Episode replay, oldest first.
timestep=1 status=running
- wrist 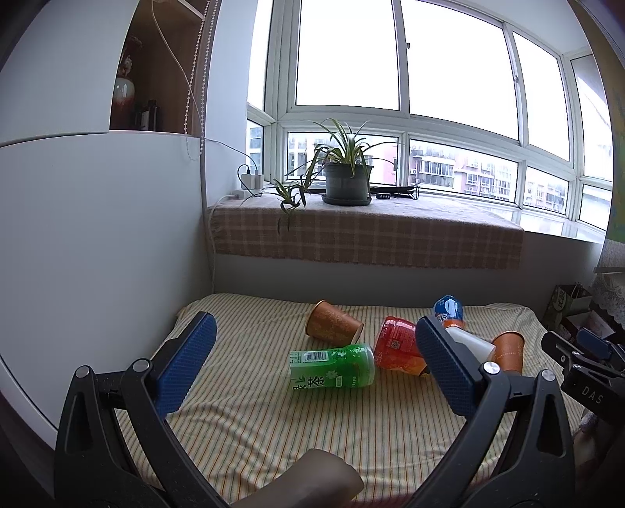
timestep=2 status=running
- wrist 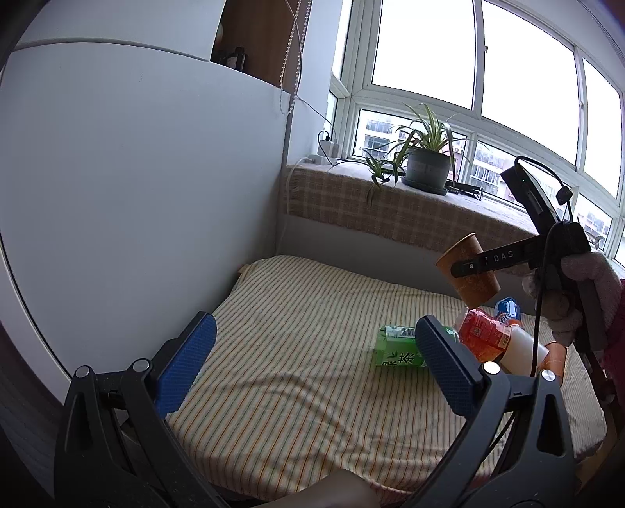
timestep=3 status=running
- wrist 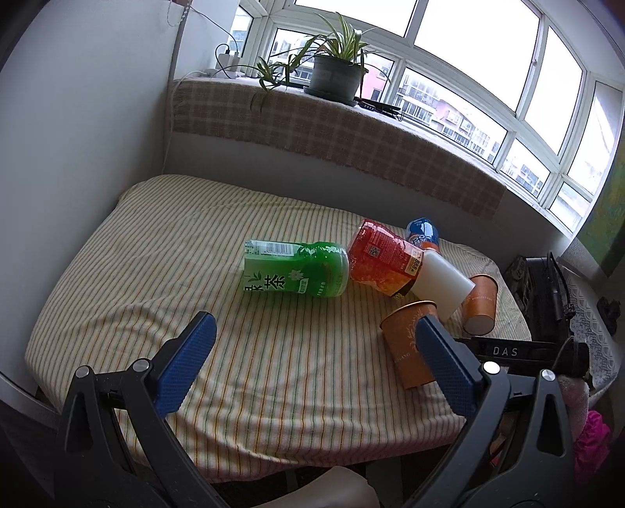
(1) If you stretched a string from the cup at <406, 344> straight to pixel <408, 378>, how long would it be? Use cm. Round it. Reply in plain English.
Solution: The estimated distance from pixel <408, 378> to the cup at <406, 344> is 4cm.
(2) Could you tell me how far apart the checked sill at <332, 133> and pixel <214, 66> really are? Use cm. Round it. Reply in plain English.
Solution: The distance separating the checked sill at <332, 133> and pixel <214, 66> is roughly 45cm.
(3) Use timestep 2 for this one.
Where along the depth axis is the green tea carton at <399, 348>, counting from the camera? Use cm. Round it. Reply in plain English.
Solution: The distance from the camera to the green tea carton at <399, 348> is 28cm.
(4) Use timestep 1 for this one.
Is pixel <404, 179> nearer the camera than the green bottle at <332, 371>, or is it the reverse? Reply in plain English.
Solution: Of pixel <404, 179> and the green bottle at <332, 371>, the shallower in depth is the green bottle at <332, 371>.
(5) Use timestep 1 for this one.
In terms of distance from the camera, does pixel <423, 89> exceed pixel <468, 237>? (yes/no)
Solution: Yes
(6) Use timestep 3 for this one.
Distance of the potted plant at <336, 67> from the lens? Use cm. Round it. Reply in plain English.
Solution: The camera sees the potted plant at <336, 67> at a depth of 46cm.
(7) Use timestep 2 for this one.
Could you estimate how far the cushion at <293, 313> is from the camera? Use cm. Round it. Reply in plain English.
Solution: The distance from the camera to the cushion at <293, 313> is 38cm.
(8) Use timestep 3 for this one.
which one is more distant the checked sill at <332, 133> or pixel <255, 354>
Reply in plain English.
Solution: For the checked sill at <332, 133> versus pixel <255, 354>, the deeper object is the checked sill at <332, 133>.
